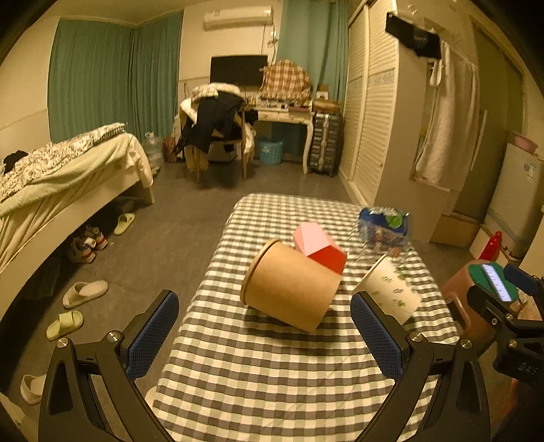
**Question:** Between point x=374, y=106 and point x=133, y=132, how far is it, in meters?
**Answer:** 3.385

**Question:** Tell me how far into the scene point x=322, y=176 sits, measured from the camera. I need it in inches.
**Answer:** 88.7

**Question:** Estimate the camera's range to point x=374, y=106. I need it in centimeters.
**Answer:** 125.3

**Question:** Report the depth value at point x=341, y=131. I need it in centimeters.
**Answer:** 223.1

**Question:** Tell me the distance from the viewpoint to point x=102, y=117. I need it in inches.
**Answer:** 76.5

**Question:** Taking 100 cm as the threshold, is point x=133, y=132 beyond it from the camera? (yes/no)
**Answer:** Yes

